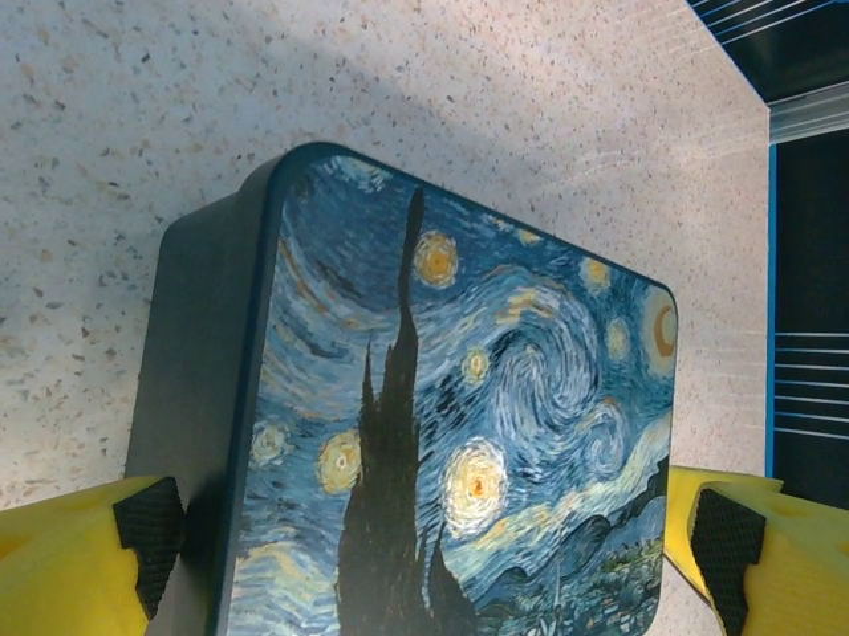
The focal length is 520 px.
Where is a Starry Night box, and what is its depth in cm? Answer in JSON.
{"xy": [405, 400], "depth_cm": 10.9}
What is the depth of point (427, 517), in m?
0.113
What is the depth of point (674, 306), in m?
0.198
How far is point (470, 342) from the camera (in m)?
0.122
